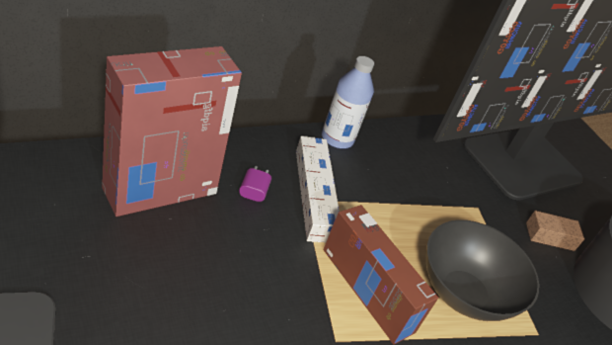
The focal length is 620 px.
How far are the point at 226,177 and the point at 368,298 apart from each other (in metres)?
0.30

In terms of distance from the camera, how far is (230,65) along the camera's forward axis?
819mm

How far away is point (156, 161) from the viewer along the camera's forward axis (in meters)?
0.85

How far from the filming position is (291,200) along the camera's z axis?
99.5 centimetres

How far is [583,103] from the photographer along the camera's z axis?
1162 millimetres

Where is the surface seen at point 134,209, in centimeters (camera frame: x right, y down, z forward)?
(-24.2, 5.2, 89.5)

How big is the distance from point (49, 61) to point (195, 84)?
46.8 centimetres

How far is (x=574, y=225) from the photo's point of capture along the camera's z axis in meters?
1.07

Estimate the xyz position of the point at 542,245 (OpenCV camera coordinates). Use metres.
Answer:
(0.413, 0.128, 1.064)

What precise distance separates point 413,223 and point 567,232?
10.88 inches

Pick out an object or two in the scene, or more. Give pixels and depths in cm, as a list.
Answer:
- box (166, 126): 81.4 cm

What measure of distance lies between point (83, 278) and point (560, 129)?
1.04m

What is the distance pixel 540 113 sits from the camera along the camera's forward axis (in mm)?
1110

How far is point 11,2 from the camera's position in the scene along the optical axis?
40.50 inches

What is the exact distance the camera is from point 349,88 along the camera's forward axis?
1.04 m
